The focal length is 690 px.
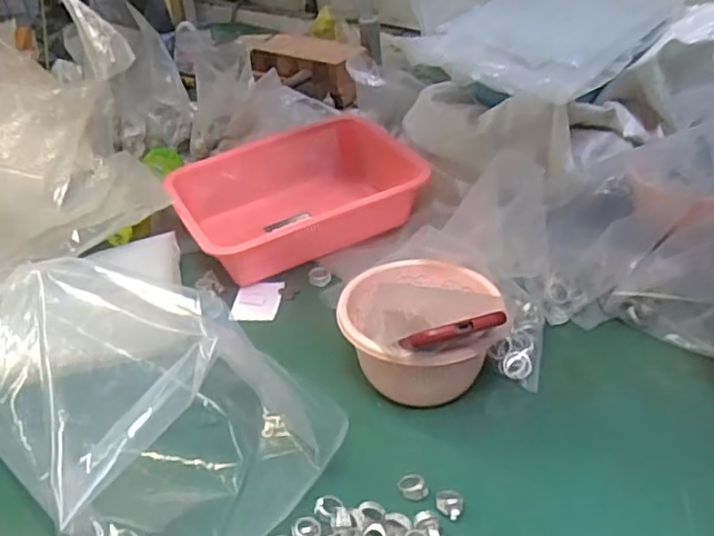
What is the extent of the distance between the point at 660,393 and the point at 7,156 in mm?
825

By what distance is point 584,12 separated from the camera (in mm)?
1080

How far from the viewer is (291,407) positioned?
604mm

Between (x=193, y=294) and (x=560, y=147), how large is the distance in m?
0.50

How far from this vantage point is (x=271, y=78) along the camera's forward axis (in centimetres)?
113.2

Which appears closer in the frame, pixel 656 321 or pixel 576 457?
pixel 576 457

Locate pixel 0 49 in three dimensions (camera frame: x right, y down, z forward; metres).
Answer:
(-0.572, -0.351, 1.065)

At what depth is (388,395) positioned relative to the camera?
25.10 inches

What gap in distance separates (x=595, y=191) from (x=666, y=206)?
7.8 centimetres

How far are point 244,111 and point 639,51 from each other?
54.9 cm

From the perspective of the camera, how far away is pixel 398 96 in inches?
43.21

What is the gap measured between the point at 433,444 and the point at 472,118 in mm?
495

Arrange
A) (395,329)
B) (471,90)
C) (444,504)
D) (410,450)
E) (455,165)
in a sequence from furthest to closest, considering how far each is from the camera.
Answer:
(471,90)
(455,165)
(395,329)
(410,450)
(444,504)

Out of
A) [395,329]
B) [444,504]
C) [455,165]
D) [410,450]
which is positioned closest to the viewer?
[444,504]

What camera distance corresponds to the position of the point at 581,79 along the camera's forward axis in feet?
2.80

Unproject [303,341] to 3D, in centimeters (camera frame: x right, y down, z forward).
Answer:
(-5.8, 8.0, 74.7)

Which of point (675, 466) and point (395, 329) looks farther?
point (395, 329)

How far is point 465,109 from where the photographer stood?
0.96 metres

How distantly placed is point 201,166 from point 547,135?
479 mm

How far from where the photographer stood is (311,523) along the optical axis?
1.754ft

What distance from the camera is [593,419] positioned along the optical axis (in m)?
0.62

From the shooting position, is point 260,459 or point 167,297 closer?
point 260,459

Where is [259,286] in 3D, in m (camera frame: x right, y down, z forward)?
(-0.119, 0.022, 0.828)
